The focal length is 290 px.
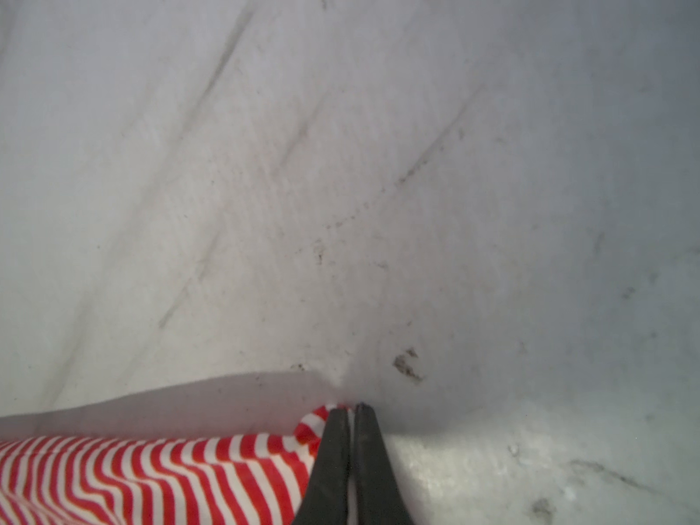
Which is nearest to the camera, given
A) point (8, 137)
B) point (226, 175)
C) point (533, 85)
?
point (533, 85)

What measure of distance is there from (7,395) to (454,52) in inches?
9.27

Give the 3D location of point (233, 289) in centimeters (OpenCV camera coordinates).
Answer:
(-4.2, 0.9, 10.6)

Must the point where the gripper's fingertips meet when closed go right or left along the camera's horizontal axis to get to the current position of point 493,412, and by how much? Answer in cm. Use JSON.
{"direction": "right", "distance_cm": 4.5}

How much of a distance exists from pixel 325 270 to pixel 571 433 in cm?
8.4

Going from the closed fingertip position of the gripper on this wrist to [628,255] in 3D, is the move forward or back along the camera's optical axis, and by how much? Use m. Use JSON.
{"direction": "back", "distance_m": 0.020}

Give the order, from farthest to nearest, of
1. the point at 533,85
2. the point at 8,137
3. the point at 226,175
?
the point at 8,137
the point at 226,175
the point at 533,85

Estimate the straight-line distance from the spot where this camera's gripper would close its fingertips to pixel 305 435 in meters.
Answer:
0.018

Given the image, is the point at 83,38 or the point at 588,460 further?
the point at 83,38

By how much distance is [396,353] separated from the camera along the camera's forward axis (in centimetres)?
9.4

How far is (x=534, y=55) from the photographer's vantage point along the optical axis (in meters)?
0.075

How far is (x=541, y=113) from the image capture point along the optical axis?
7.6cm

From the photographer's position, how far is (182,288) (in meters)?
0.111

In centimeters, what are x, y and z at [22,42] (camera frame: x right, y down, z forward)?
(-12.9, -8.1, 11.3)

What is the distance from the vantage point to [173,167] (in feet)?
0.343

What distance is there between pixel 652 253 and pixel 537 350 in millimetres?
36

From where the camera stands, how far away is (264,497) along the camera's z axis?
10.8cm

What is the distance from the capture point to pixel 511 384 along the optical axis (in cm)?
8.8

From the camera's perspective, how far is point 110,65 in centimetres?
10.5

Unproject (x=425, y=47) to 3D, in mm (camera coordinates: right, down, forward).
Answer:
(21, -56, 80)

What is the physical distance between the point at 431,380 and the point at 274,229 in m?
0.068

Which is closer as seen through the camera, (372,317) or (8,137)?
(372,317)

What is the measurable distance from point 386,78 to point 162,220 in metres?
0.091

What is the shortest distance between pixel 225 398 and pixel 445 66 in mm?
127

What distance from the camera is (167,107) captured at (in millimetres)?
102

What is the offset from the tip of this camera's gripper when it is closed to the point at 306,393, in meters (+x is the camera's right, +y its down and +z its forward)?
(-0.014, -0.005, 0.009)
